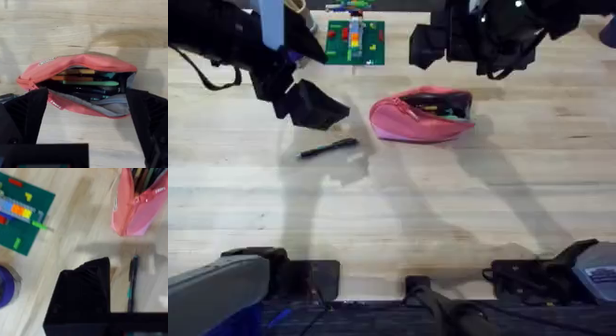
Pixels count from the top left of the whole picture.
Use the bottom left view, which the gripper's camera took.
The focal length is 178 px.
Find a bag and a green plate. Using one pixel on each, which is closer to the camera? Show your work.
Bag: pixel (142, 201), depth ≈ 31.1 cm
Green plate: pixel (27, 235), depth ≈ 41.4 cm
Compare the depths: 31.1 < 41.4
Closer to the camera: bag
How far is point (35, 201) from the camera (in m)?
0.420
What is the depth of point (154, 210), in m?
0.350
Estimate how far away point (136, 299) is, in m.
0.393
